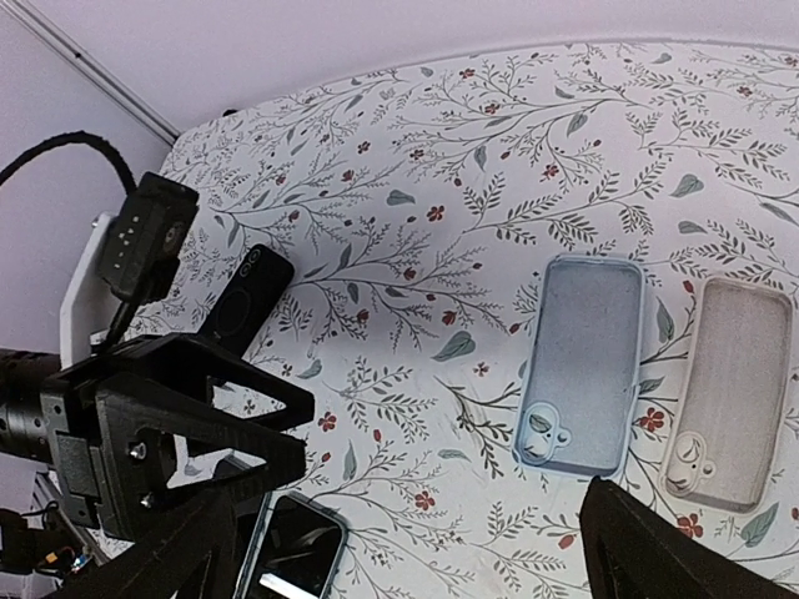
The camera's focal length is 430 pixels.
Q: Suppose the picture were reflected as in a mirror. Where would the gripper sit relative to the black phone near x=297, y=539, right or left?
A. left
B. right
A: A. left
Q: Swinging the camera left or right would put the light blue phone case near x=581, y=379 farther from the centre of view. Which is it?
A. left
B. right
A: A. left
Q: Sweeping your eyes across from the left edge, would the light blue phone case near x=581, y=379 be seen before or after the midpoint?
A. after
B. before
A: A. after
